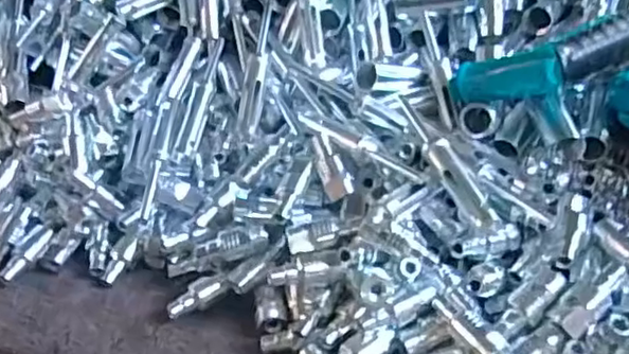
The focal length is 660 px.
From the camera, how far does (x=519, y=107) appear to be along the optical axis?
0.52 metres

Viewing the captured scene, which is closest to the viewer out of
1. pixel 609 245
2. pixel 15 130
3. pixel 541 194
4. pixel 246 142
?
pixel 609 245

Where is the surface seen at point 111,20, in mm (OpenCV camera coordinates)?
(-175, -134, 564)

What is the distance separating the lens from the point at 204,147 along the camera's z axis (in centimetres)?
52.5

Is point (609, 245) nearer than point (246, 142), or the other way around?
point (609, 245)

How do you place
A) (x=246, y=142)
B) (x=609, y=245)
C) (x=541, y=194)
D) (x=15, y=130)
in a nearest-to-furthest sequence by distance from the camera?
(x=609, y=245) < (x=541, y=194) < (x=246, y=142) < (x=15, y=130)

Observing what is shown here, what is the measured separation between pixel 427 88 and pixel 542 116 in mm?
97

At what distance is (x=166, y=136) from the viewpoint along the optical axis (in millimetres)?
519

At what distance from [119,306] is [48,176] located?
14.0cm

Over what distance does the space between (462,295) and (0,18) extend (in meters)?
0.48

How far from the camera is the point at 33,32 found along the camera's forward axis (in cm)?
57.5

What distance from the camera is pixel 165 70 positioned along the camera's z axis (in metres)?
0.58

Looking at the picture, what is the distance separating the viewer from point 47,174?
0.54 meters

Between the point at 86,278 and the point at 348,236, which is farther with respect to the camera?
the point at 86,278

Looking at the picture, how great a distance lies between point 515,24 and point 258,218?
304 mm

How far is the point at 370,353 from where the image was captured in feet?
1.33

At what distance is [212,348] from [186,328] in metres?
0.03

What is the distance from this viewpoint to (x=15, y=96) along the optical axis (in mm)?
545

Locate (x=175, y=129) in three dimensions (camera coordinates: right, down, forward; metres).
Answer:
(-0.111, -0.038, 0.524)

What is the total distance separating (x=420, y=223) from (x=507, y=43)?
23.6cm

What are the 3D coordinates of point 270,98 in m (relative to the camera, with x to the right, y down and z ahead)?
(-0.037, -0.065, 0.548)

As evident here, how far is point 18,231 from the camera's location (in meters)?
0.51

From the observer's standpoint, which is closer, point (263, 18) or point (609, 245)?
point (609, 245)
